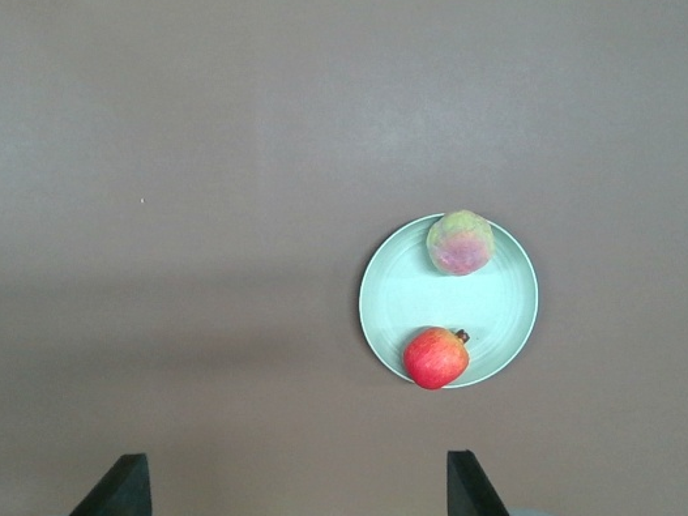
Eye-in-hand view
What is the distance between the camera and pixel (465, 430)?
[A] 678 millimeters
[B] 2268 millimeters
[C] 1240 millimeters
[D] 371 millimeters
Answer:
A
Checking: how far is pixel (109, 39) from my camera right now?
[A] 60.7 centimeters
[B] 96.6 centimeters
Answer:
A
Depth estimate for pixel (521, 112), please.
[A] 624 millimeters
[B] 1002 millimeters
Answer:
A
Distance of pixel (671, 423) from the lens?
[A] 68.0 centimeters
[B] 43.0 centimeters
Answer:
A
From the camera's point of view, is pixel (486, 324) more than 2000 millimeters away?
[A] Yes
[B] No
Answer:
B
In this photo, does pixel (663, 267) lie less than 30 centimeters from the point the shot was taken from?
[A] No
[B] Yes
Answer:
A
